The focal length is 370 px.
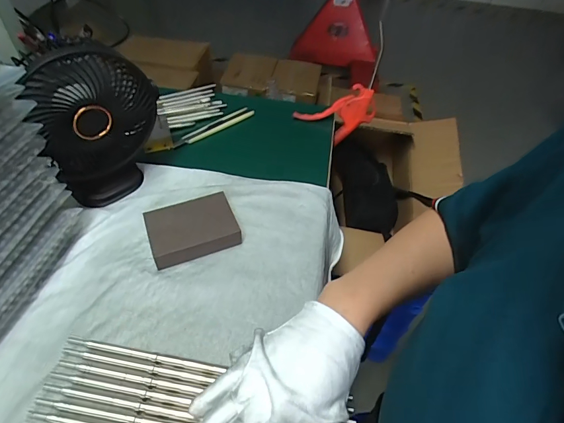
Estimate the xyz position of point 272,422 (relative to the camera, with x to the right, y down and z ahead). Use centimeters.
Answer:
(-0.7, 15.6, 27.2)

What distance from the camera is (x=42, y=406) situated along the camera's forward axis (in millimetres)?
309

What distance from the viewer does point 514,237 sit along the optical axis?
241 millimetres

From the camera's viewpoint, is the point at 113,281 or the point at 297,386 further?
the point at 113,281

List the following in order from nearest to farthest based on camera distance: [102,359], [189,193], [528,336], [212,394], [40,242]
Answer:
[528,336]
[212,394]
[102,359]
[40,242]
[189,193]

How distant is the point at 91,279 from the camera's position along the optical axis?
15.44 inches

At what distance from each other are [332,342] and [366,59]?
7.296 ft

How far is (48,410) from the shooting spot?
1.007 ft

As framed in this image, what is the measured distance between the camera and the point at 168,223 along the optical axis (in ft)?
1.353

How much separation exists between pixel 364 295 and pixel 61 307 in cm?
30.2

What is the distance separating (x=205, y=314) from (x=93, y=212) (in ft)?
0.648

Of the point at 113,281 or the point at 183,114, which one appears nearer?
the point at 113,281

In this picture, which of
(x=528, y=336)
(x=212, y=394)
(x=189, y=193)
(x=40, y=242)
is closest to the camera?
(x=528, y=336)

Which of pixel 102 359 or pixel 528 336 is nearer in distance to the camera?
pixel 528 336

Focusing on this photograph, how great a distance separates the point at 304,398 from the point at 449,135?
65.4cm

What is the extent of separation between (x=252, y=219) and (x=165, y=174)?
14.4 cm

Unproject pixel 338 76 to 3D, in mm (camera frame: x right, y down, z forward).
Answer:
(335, -801, 2194)

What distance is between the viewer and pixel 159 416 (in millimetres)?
302

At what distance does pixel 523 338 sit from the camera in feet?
0.620

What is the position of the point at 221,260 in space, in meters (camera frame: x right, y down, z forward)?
(-0.068, 0.055, 0.414)

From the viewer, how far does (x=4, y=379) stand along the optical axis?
328mm

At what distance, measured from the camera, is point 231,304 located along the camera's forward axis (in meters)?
0.377

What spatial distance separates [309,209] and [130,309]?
0.771 ft
